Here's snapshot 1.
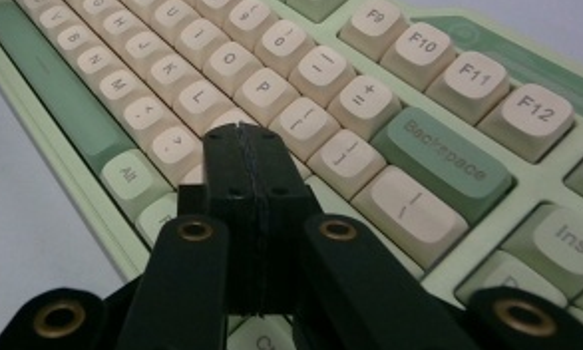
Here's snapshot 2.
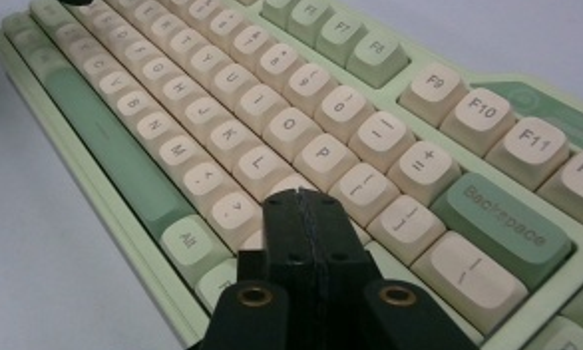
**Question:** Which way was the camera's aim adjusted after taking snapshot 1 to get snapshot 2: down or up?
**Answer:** up

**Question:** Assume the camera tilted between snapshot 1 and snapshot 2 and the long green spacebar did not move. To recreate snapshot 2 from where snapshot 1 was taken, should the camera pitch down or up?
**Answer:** up

